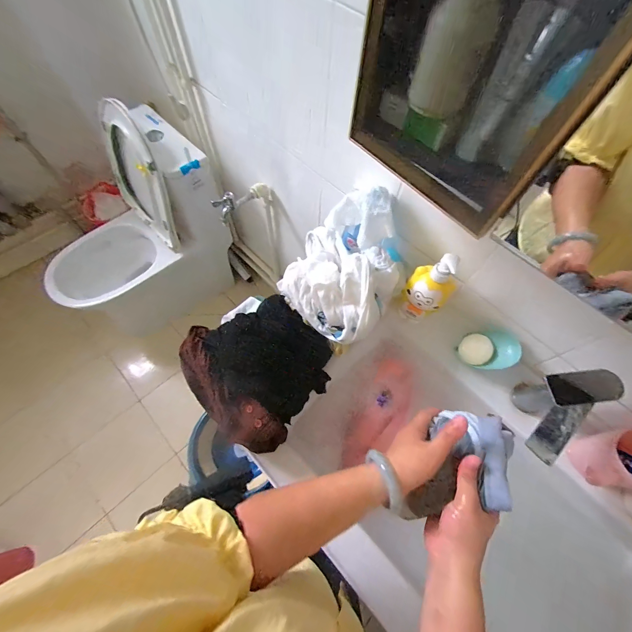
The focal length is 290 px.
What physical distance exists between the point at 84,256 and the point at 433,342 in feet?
4.390

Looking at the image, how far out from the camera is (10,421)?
1.062 metres

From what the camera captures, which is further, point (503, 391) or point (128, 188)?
point (128, 188)

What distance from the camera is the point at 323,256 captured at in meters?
0.538

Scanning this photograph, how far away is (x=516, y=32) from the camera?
282 mm

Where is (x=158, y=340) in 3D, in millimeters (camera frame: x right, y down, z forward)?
(-715, 112, 1334)

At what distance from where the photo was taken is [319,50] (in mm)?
505

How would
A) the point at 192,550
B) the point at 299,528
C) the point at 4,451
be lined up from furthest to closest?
the point at 4,451 → the point at 299,528 → the point at 192,550

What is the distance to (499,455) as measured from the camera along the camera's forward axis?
349 mm

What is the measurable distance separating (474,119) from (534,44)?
0.071m

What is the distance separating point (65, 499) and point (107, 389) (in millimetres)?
439

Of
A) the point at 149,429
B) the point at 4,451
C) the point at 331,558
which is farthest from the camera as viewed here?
the point at 149,429

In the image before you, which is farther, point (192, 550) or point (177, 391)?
point (177, 391)

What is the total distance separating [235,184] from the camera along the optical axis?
112.8 cm

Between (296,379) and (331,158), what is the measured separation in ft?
1.553

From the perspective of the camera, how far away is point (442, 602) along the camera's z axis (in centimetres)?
30.2

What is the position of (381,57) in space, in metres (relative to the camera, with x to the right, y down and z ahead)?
(0.072, -0.286, 0.326)

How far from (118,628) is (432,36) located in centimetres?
53.5

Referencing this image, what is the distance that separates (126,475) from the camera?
132.6cm

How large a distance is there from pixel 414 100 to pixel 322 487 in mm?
458

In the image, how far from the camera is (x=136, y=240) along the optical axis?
1.285m

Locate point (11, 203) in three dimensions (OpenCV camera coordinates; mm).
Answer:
(-1262, -464, 1222)
